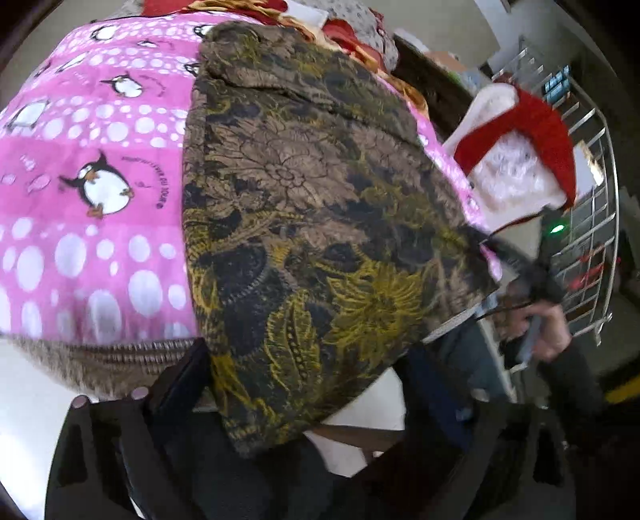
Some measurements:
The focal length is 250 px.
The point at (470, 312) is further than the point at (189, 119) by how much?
It's 8.6 centimetres farther away.
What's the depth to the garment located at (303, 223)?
It's about 16.8 centimetres away.
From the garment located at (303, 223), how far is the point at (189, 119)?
Around 13.2 centimetres, point to point.
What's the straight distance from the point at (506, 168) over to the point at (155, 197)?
Estimated: 95.2 centimetres.
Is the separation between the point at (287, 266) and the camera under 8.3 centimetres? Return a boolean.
False
